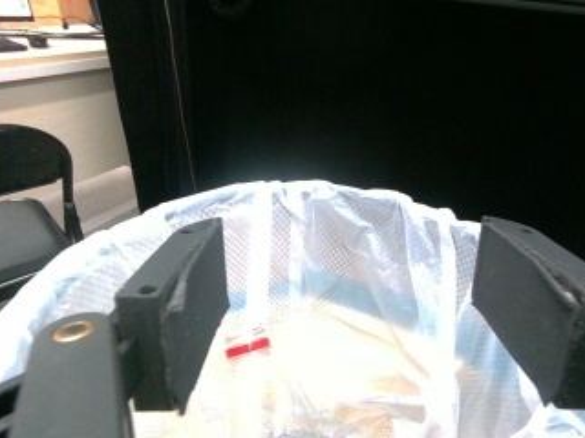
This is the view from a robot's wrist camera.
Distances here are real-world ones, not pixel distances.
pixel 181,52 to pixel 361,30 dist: 694 mm.
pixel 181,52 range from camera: 1498 mm.
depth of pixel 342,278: 285 mm.
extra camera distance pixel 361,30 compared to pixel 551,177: 168 mm.
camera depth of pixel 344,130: 1360 mm.
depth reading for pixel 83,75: 1560 mm.
